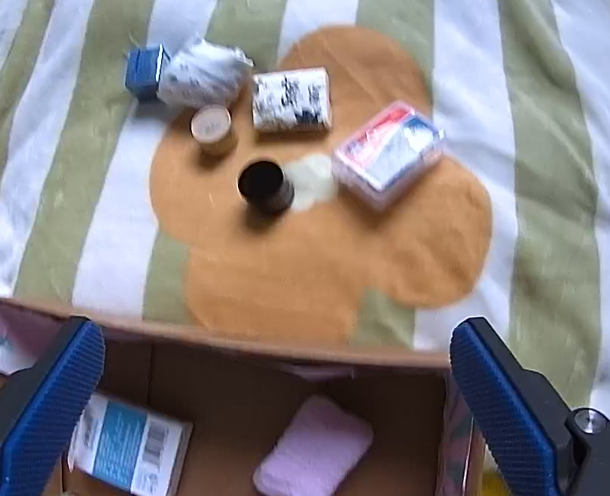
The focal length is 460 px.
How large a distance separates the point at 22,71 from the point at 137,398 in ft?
1.158

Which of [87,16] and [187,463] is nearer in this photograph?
[187,463]

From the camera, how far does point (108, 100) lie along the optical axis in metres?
0.393

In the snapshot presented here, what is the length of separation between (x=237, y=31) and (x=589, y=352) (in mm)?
386

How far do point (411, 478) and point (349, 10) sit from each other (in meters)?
0.378

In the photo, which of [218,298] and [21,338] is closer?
[21,338]

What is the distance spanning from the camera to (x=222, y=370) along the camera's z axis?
12.55 inches

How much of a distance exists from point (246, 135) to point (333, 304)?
0.509ft

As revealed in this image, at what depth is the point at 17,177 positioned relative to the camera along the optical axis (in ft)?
1.263

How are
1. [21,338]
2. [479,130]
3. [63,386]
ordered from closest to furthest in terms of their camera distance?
[63,386], [21,338], [479,130]

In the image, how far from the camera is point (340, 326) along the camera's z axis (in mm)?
317

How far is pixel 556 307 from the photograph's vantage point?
0.940ft

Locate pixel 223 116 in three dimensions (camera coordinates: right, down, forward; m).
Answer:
(-0.065, -0.104, 0.353)

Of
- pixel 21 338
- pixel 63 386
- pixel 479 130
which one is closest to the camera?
pixel 63 386

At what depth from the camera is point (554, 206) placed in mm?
308

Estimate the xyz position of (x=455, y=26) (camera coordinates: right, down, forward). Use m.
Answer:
(0.136, -0.190, 0.357)

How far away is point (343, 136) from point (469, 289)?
15.1 centimetres

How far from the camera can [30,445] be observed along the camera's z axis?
0.228 ft

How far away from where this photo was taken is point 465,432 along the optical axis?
22.6cm

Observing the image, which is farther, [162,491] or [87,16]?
[87,16]

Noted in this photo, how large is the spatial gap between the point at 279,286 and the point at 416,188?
0.401ft

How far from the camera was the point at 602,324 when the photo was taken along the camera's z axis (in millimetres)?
275

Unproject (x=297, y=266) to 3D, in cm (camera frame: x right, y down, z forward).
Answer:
(-0.6, 1.3, 33.3)
